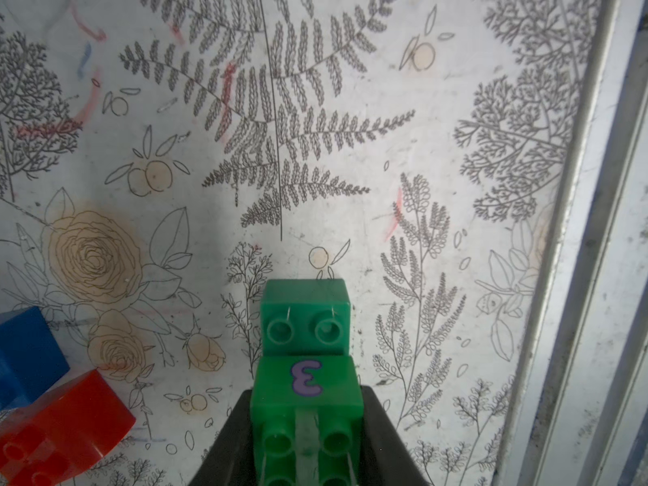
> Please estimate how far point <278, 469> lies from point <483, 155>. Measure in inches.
I'd say 4.5 in.
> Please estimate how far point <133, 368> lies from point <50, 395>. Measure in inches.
I'd say 1.4 in.
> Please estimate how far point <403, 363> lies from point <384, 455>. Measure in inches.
I'd say 2.5 in.
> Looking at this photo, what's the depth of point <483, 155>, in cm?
The camera is 10.3 cm from point <483, 155>.
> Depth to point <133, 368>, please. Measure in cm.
Estimated at 11.8 cm.
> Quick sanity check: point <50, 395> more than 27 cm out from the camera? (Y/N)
N
